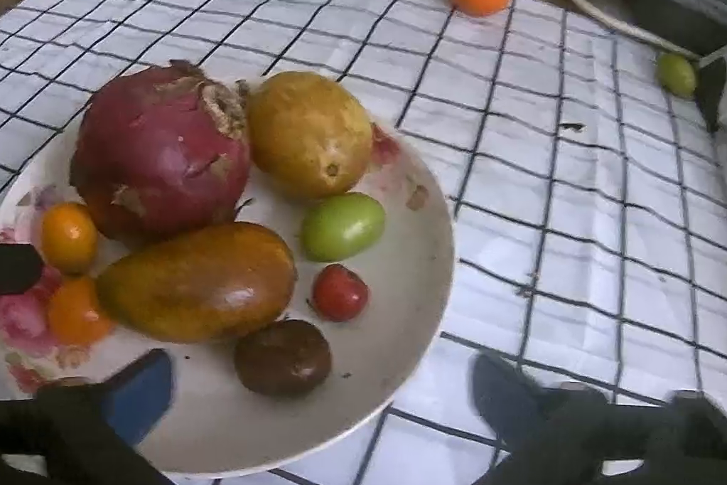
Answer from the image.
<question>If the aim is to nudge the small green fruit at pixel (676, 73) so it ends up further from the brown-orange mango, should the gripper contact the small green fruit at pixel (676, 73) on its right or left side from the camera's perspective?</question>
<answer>left</answer>
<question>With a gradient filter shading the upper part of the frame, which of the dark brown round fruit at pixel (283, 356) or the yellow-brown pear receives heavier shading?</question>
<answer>the yellow-brown pear</answer>
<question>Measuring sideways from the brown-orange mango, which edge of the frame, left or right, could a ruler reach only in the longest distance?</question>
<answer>right</answer>
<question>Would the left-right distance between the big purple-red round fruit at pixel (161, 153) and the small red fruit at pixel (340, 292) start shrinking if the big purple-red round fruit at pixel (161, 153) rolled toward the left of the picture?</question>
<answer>no</answer>
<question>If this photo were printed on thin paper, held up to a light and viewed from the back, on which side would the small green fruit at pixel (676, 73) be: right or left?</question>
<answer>left</answer>
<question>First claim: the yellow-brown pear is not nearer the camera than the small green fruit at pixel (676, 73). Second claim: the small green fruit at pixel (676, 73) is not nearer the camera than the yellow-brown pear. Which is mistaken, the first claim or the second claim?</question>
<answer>the first claim</answer>
